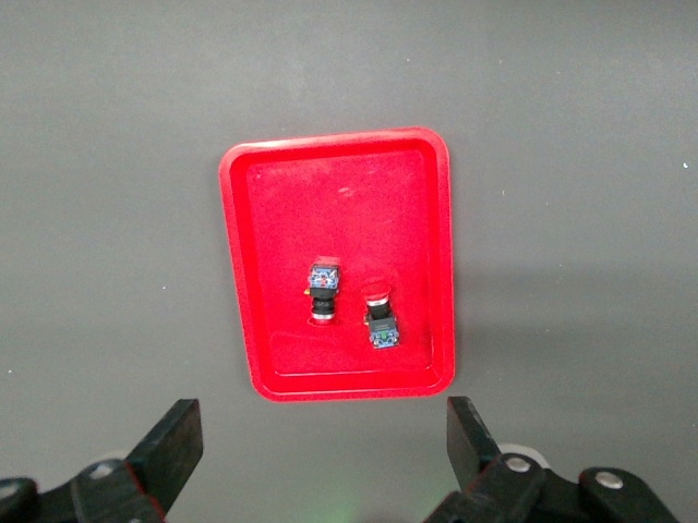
Determine how far the end effector tips are from the red tray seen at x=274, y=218. Measure in centimetres. Round it.
39 cm
